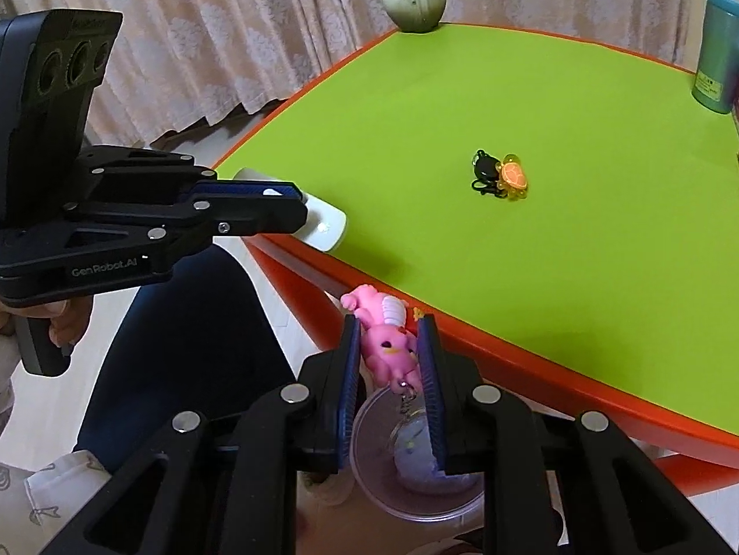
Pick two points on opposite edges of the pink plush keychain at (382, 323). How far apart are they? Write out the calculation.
Physical size ≈ 3.8 cm
Edge pixels: (366, 284), (407, 386)
Size in the image = √((407 - 366)² + (386 - 284)²) = 110 px
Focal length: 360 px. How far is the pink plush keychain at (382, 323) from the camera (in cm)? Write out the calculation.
Distance = focal length · physical size / size in the image = 360 · 3.8 / 110 = 12.4 cm
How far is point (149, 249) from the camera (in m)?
0.104
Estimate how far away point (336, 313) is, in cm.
65.1
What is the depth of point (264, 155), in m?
0.398
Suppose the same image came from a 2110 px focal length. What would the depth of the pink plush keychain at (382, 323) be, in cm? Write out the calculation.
Distance = focal length · physical size / size in the image = 2110 · 3.8 / 110 = 72.9 cm
